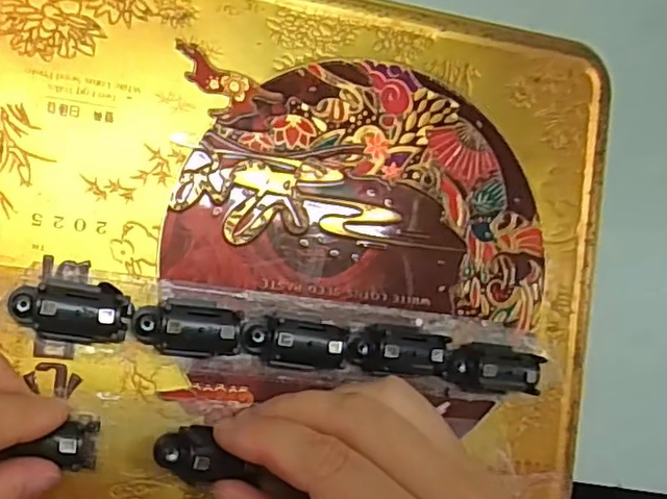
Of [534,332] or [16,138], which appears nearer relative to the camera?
[16,138]

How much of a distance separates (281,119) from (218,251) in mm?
52

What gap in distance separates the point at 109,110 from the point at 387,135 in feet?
0.325

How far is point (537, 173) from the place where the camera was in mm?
272

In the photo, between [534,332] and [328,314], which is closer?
[328,314]

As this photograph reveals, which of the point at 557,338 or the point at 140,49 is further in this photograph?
the point at 557,338

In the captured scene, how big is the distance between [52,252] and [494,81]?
0.176m

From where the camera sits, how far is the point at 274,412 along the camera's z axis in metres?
0.193

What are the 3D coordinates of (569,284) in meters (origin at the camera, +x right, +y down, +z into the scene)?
(0.090, 0.015, 0.274)

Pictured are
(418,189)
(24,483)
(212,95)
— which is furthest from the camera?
(418,189)

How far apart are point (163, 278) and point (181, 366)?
0.030m

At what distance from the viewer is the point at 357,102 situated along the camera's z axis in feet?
0.791

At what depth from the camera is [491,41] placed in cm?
26.5

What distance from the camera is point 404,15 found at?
25.2 cm

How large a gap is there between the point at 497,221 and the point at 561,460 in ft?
0.319

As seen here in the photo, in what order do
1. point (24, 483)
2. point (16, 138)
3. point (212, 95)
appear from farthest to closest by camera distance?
1. point (212, 95)
2. point (16, 138)
3. point (24, 483)

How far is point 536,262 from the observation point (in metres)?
0.266

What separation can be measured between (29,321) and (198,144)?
3.20 inches

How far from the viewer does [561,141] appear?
0.277 meters

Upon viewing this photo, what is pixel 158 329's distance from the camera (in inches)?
7.76

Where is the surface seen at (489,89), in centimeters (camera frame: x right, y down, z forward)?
(5.7, -6.0, 26.6)

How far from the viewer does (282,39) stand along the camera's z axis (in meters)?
0.233

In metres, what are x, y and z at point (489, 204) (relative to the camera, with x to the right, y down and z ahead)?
(0.056, -0.016, 0.259)
